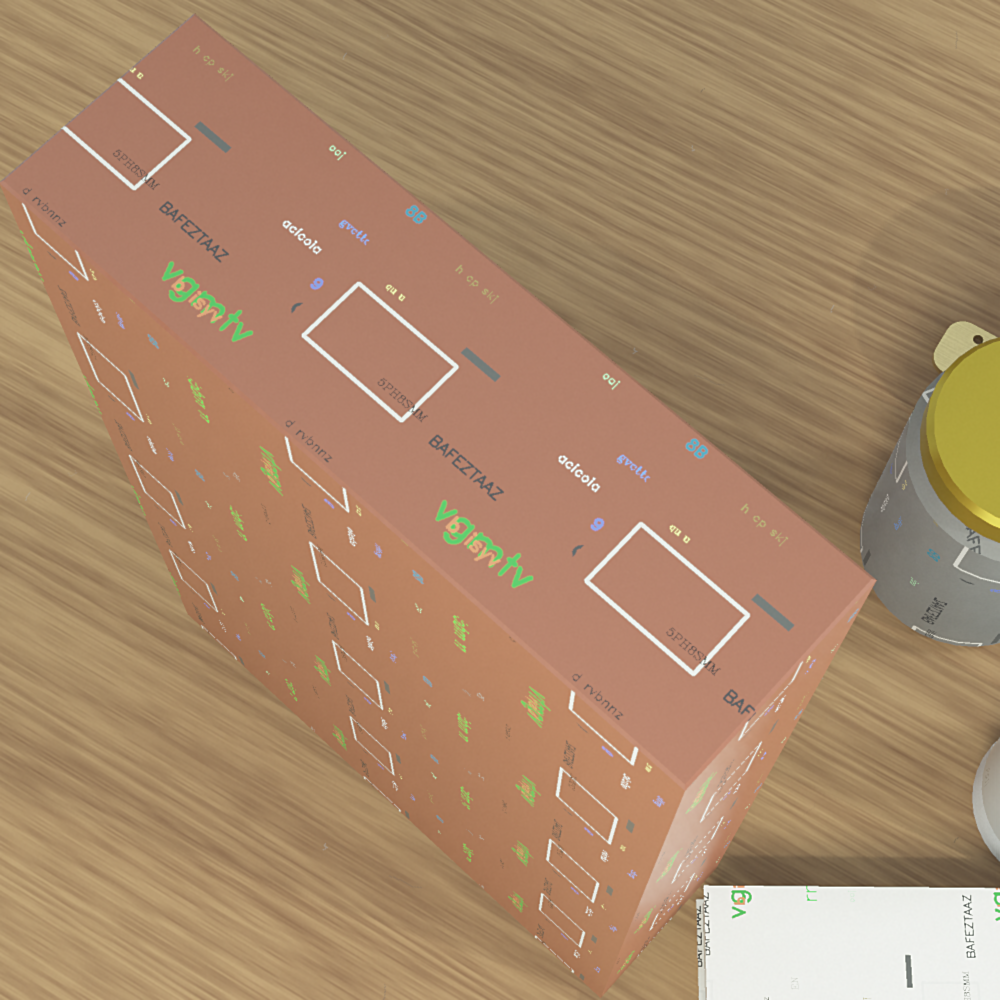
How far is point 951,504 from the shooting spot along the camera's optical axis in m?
0.65

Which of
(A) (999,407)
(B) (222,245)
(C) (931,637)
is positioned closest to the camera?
(B) (222,245)

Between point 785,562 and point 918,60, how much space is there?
461mm

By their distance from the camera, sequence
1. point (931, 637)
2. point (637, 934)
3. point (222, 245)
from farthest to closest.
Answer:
1. point (931, 637)
2. point (637, 934)
3. point (222, 245)

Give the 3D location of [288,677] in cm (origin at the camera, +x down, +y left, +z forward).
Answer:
(5.8, 6.9, 67.9)

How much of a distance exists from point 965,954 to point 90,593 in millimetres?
328

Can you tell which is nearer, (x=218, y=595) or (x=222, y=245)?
(x=222, y=245)

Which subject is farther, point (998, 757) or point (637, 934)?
point (998, 757)

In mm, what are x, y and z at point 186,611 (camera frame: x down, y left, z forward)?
(40, 112, 741)

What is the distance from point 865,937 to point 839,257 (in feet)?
0.87

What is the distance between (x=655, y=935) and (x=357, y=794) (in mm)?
114

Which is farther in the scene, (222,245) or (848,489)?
(848,489)

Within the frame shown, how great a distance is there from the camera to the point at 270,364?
1.436 ft

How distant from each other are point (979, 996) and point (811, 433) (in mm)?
214

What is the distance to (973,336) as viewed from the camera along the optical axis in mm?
783

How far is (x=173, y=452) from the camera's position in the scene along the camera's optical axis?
536mm

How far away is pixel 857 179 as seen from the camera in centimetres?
81.0

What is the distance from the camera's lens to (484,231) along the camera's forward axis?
2.627 feet

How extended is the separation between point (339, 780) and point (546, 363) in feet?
1.05

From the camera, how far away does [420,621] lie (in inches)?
18.47

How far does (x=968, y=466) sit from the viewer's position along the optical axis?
0.65 meters

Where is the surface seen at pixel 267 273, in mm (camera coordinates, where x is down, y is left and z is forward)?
(-49, 50, 445)

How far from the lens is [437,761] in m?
0.59
